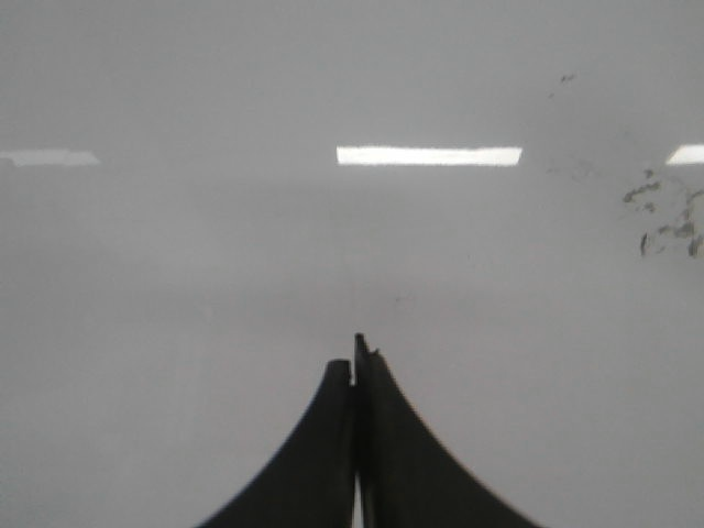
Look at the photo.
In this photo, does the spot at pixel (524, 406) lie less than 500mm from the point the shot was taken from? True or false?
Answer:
True
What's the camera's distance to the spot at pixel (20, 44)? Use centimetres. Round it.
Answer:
Approximately 35cm
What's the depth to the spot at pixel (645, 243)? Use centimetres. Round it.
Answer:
Approximately 34cm
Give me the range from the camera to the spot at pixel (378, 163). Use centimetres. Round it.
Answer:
Approximately 35cm
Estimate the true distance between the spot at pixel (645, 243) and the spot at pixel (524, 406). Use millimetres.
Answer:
Approximately 131mm
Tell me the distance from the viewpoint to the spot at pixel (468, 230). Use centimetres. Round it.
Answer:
Approximately 35cm
